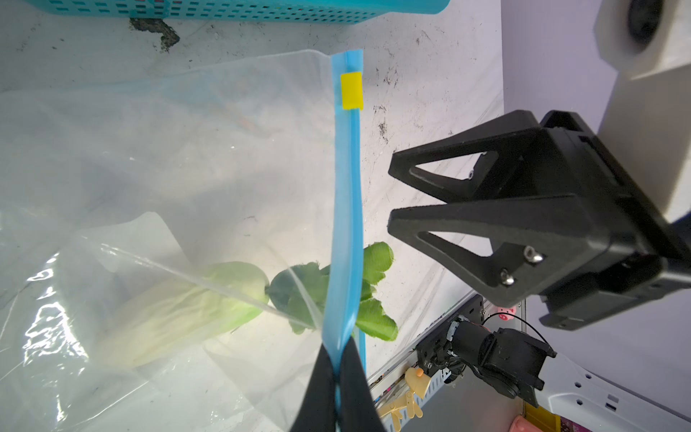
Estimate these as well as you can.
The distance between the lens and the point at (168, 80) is 8.0 inches.
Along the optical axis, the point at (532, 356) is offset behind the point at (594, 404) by 2.7 inches.
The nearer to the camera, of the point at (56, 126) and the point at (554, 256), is the point at (554, 256).
